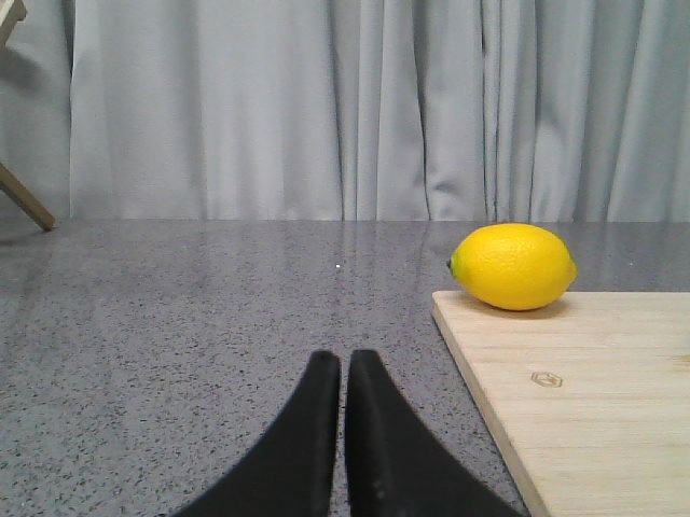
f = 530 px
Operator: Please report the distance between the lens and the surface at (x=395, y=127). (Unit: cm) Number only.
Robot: 71.2
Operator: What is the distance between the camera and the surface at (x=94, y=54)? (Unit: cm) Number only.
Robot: 66.8
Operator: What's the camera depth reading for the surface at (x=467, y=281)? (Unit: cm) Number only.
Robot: 39.6
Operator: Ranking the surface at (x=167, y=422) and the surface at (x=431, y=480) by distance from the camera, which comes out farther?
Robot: surface at (x=167, y=422)
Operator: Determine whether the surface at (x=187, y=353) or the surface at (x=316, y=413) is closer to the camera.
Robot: surface at (x=316, y=413)
